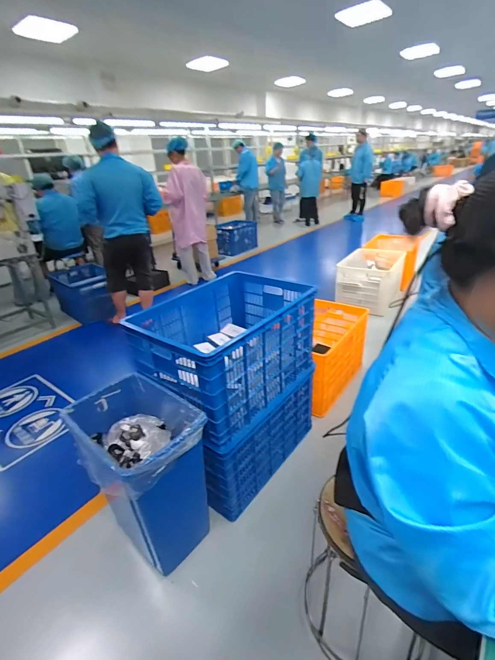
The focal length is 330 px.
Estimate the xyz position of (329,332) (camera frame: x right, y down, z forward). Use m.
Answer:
(0.557, 0.016, 2.242)

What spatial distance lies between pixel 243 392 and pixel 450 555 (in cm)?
80.9

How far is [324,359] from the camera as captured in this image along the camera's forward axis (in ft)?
5.302

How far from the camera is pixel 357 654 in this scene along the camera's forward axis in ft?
2.932

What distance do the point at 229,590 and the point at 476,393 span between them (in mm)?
1233

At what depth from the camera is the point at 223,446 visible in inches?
44.56

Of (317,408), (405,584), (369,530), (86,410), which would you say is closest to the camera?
(405,584)

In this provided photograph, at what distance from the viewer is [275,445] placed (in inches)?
56.97

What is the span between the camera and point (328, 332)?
224.5 cm

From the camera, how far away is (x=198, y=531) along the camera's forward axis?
3.945 feet

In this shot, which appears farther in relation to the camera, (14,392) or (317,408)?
(14,392)

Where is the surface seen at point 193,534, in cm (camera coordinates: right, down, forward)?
(-19.2, 73.5, 118.9)

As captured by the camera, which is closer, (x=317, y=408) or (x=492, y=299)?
(x=492, y=299)

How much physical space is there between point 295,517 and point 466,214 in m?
1.340

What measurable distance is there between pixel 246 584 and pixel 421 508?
1118 mm

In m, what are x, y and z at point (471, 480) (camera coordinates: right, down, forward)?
(0.264, 0.178, 0.391)

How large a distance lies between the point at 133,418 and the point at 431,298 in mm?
1021

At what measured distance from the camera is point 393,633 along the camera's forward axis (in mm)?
913

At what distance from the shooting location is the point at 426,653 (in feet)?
2.889

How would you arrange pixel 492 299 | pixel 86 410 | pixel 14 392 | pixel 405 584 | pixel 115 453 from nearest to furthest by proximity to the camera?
pixel 492 299
pixel 405 584
pixel 115 453
pixel 86 410
pixel 14 392

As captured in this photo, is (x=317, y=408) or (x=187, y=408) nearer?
(x=187, y=408)

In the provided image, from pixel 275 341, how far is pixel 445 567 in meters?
0.890

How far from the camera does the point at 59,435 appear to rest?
5.797 ft
